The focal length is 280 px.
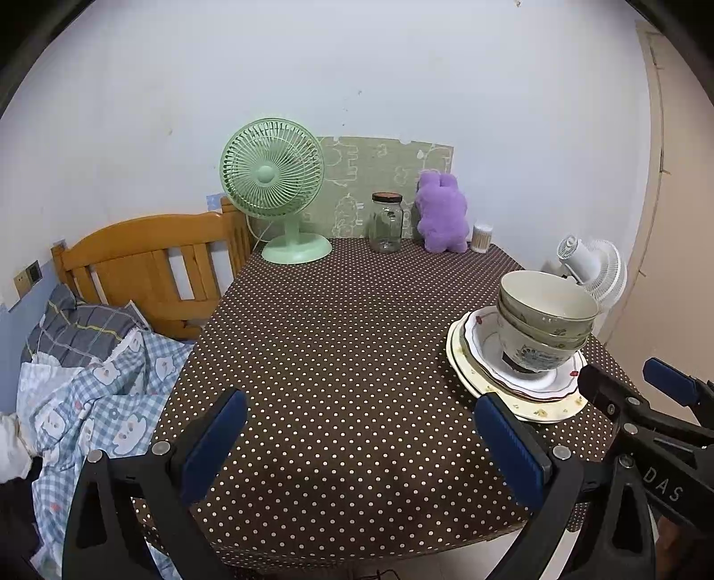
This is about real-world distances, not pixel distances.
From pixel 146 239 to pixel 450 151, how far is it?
36.62 inches

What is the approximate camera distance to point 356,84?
517mm

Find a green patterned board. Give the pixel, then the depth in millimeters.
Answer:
[379, 174], 661 millimeters

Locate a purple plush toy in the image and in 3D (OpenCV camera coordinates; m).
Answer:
[442, 214], at (0.203, -0.237, 0.630)

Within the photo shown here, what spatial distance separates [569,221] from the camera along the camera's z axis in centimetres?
75.7

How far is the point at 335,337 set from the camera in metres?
0.387

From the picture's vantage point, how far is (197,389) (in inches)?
11.43

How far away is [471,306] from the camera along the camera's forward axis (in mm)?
465

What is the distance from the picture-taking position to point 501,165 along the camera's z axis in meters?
0.655

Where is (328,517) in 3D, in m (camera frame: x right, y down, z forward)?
(-0.027, 0.176, 0.184)

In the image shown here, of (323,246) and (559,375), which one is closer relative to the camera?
(559,375)

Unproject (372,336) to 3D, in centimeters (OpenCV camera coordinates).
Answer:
(1.8, 3.8, 39.0)

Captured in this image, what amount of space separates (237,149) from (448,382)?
53.1 centimetres

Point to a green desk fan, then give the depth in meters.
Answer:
(274,178), 0.449 meters

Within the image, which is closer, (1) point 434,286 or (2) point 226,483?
(2) point 226,483

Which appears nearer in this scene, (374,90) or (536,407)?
(536,407)

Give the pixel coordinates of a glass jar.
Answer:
[386, 223]

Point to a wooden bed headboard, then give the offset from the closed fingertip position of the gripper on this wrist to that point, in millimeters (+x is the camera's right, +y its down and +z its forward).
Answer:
(147, 263), offset (-684, -186, 552)

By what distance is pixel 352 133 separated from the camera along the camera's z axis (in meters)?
0.594

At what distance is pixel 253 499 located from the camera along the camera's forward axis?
0.624 ft

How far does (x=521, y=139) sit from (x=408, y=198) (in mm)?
424

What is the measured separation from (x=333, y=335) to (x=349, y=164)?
484mm
